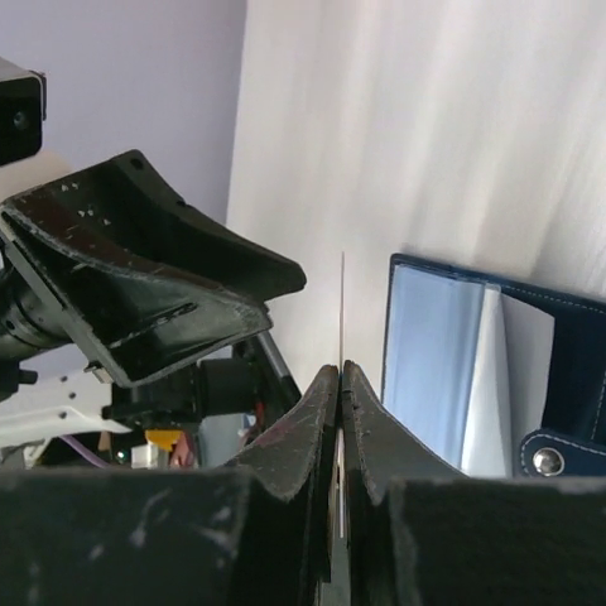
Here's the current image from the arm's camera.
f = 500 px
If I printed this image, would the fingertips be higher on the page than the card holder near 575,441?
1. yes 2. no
1
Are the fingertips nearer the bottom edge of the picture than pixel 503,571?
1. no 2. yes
1
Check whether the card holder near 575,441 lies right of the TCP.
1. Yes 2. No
1
